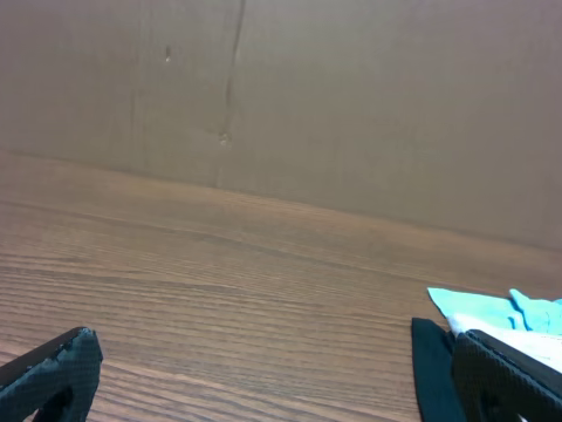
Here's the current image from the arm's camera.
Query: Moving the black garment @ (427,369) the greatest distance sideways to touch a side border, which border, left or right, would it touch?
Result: Left.
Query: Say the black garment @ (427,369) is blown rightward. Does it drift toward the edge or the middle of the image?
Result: The edge.
